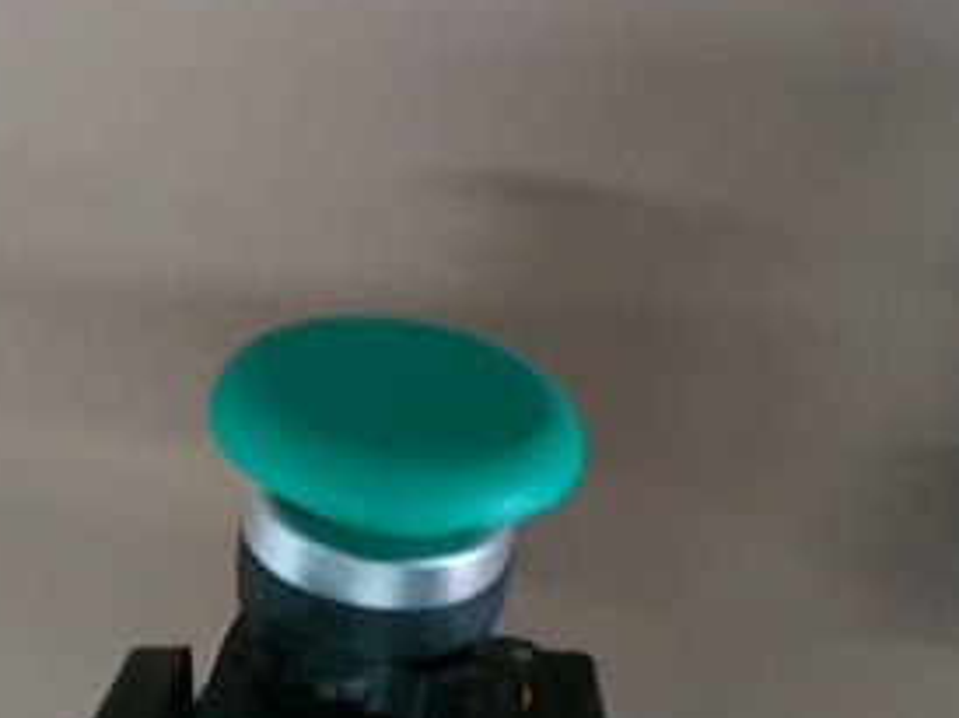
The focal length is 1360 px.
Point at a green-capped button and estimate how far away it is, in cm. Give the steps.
Pixel: (397, 429)
Opposite edges: (223, 371), (569, 487)
Size in pixels = √((569 − 223)² + (487 − 371)²) = 365 px
Real size ≈ 3.8 cm
Distance from the camera = focal length × real size ÷ size in pixels = 1360 × 3.8 ÷ 365 = 14.2 cm
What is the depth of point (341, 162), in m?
0.231
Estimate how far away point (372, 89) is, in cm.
22.5
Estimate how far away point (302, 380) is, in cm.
14.2
